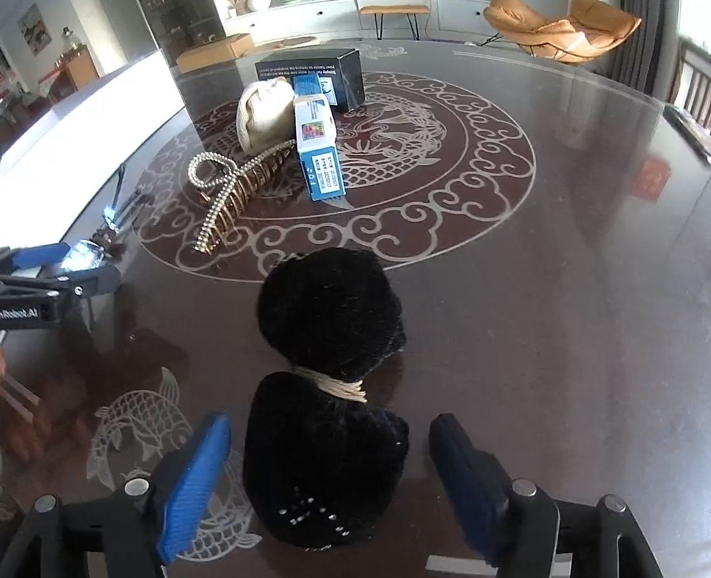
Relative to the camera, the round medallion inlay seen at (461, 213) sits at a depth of 199 mm.
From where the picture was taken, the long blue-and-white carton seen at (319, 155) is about 191 mm away.
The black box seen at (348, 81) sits 271 mm from the camera.
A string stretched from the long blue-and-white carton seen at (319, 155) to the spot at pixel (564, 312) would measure 160 mm.
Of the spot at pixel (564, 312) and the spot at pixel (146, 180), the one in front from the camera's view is the spot at pixel (564, 312).
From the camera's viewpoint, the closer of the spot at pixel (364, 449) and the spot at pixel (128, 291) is the spot at pixel (364, 449).
